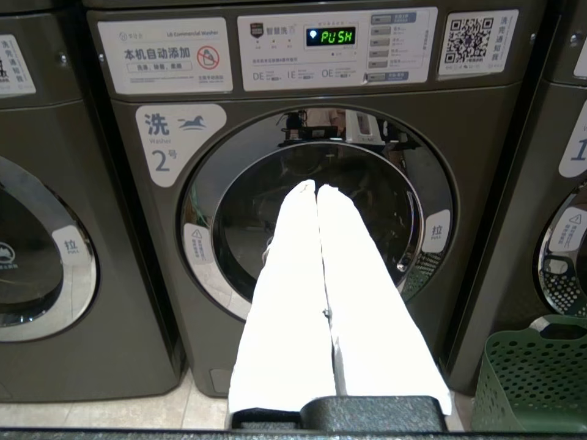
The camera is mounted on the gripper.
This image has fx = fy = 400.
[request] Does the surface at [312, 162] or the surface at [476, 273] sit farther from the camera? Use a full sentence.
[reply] Between the surface at [312, 162] and the surface at [476, 273], the more distant from the lens is the surface at [476, 273].
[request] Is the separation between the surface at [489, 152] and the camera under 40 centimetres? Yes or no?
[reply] no
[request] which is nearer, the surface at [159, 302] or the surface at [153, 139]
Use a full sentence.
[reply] In the depth comparison of the surface at [159, 302] and the surface at [153, 139], the closer one is the surface at [153, 139].
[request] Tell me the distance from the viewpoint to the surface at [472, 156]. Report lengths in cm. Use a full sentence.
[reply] Seen from the camera, the surface at [472, 156] lies at a depth of 71.6 centimetres.
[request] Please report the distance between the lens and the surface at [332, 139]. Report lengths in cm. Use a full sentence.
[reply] The depth of the surface at [332, 139] is 68.6 centimetres.
